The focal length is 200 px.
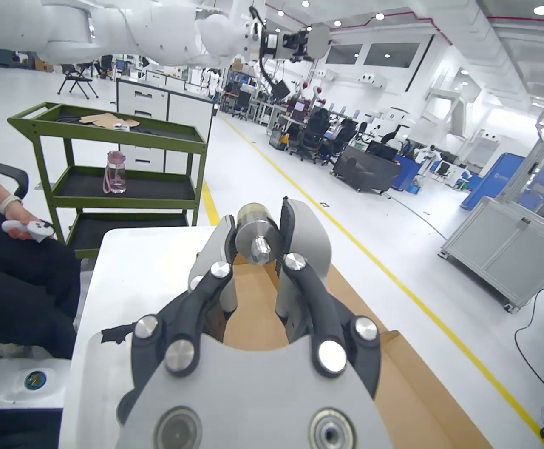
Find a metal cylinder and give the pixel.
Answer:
(250, 239)

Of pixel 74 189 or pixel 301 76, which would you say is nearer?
pixel 74 189

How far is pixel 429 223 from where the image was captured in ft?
9.613

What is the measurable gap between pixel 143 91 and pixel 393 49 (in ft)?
22.208

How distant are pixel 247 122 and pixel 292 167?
10.530 feet

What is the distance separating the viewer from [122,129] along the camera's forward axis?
821 mm

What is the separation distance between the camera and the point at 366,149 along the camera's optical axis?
3.414 metres

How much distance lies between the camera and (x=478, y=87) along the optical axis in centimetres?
438.4

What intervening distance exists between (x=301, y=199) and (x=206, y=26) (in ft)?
7.197

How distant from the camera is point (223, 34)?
41.9 centimetres

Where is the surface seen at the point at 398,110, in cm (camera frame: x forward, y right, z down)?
(328.7, 225.4, -176.2)

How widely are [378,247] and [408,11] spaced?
19.413ft

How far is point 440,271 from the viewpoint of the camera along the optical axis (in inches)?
75.36

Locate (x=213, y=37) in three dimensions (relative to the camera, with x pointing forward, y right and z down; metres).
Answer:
(0.418, -0.111, -0.382)

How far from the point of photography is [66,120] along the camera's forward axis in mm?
802

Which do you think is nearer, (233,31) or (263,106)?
(233,31)

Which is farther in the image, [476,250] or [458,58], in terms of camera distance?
[458,58]

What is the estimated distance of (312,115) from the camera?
3.874 metres
